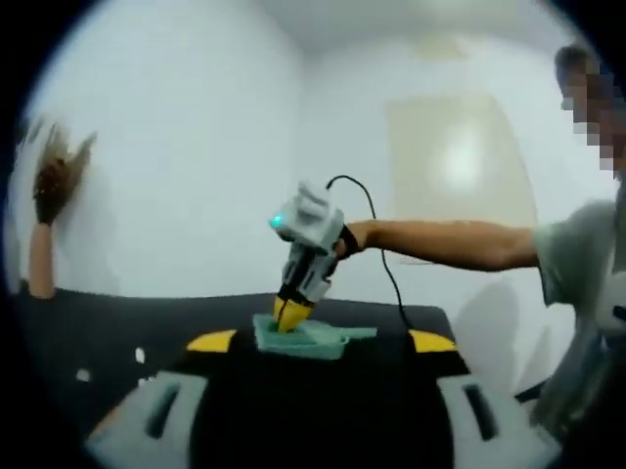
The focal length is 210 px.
Distance to pixel (225, 312) exceeds distance to the green dustpan at (318, 340) by how much? Use centimetres. Leave out the unit. Answer: 20.3
Determine whether pixel (437, 80) is located at a distance greater than 150 cm from the camera. Answer: no
What's the distance to pixel (383, 356) from the camera position? Use centimetres. Leave out the unit. Answer: 25.4
what is distance of pixel (218, 141) to the camera
Use centimetres. Leave out the unit. Answer: 61.7
distance from camera to pixel (391, 86)? Use centimetres. Leave out the unit. Answer: 77.4
Estimate the distance from the camera to pixel (201, 185). Use centimetres. Leave out the unit. Answer: 57.4
I want to know how far the green dustpan at (318, 340) is from pixel (383, 356). Use centimetres. Leave out the unit. Answer: 10.4
Let me know the depth of pixel (213, 84). Use centimetres. Leave out the unit. Answer: 54.9
